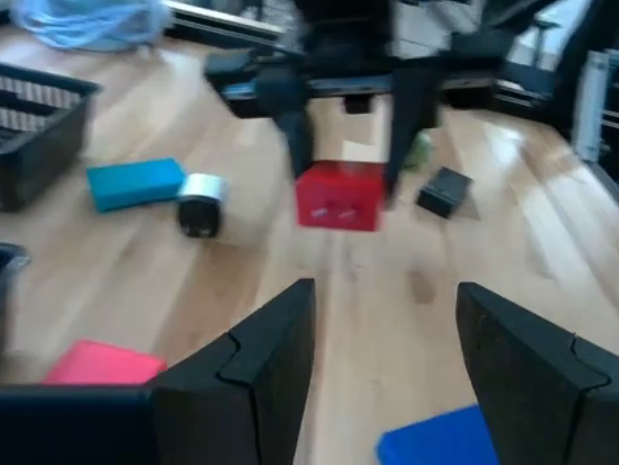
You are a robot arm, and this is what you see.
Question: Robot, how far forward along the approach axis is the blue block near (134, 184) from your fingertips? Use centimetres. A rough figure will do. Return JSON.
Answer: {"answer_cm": 19}

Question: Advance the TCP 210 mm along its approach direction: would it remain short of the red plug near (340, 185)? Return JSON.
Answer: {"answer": false}

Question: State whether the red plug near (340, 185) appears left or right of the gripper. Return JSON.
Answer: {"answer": "left"}

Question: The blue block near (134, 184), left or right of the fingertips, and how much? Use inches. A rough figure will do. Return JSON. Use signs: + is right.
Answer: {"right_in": -6}

